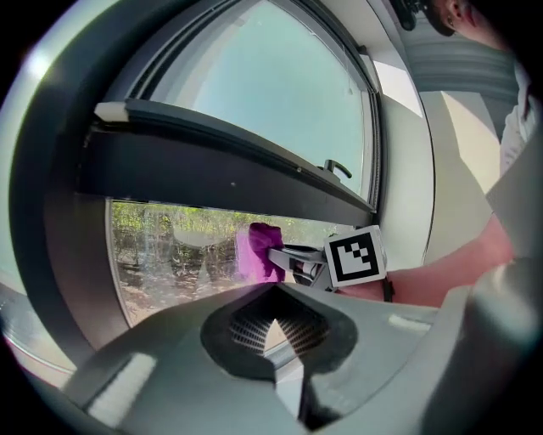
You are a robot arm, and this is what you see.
- In this picture, how far from the camera is the surface at (327, 144)? Answer in cm. Number only.
= 34.2
- Please tell me whether the surface at (287, 159) or the cloth at pixel (258, 250) is farther from the camera.
= cloth at pixel (258, 250)
- Which is the closer of the two, the surface at (274, 209) or the surface at (321, 206)?
= surface at (274, 209)
- Checking: how far is the surface at (329, 269) from my camera right now? Answer in cm. Number only.
= 15.4
- Now find how far the cloth at pixel (258, 250) is from the surface at (260, 313). Answer in cm. Number only.
= 16.3
- depth of the surface at (260, 313)
Answer in cm. Number only.
= 8.2
